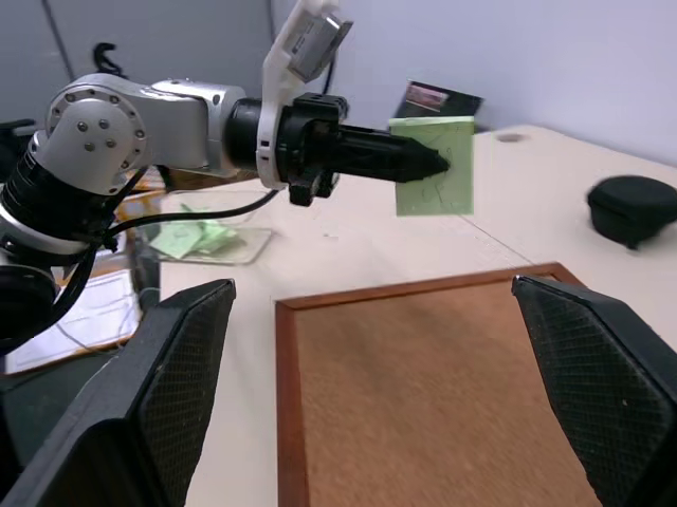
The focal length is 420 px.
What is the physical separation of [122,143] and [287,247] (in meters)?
0.27

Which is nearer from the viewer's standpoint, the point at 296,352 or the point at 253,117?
the point at 253,117

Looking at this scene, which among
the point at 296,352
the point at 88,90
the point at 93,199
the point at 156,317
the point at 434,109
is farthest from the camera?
the point at 434,109

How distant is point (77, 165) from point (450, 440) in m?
0.29

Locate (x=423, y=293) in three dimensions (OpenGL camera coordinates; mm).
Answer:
(85, -37, -395)

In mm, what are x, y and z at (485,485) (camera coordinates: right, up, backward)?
(86, -132, -234)

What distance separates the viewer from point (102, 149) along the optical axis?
0.828ft

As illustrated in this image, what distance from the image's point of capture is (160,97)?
0.25 metres

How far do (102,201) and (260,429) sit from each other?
0.620ft

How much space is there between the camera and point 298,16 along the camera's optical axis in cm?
21.5

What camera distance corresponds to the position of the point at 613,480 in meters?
0.07

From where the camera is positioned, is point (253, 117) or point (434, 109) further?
point (434, 109)

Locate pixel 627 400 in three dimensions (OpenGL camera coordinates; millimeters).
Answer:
(46, -23, -64)

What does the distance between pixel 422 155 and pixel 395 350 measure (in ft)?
0.52

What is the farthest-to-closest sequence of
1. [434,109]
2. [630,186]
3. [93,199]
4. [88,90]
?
[434,109]
[630,186]
[93,199]
[88,90]

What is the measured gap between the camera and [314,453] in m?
0.26

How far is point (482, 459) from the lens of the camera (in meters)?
0.25

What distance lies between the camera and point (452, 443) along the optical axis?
0.26 m

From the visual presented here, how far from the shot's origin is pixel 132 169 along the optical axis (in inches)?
10.62

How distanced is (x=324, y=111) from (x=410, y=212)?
8.8 centimetres

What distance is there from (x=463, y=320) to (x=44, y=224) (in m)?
0.32

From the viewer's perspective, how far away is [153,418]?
6.1 cm

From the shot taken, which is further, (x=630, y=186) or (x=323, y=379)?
(x=630, y=186)
